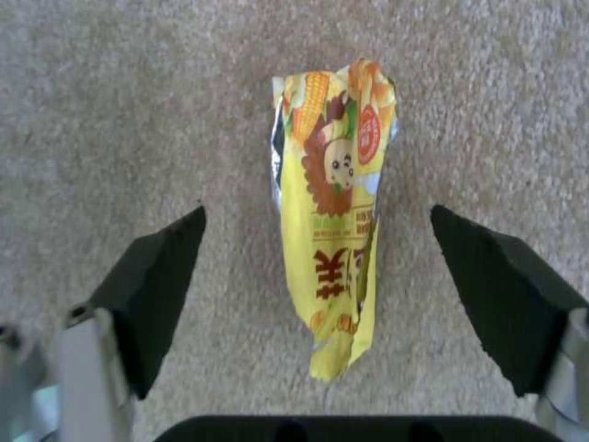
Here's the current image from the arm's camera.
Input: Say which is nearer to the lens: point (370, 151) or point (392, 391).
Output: Point (370, 151).
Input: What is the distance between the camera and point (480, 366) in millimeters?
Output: 151 millimetres.
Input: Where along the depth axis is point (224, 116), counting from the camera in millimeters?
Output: 164 millimetres.
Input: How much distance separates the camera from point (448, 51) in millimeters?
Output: 154 millimetres.
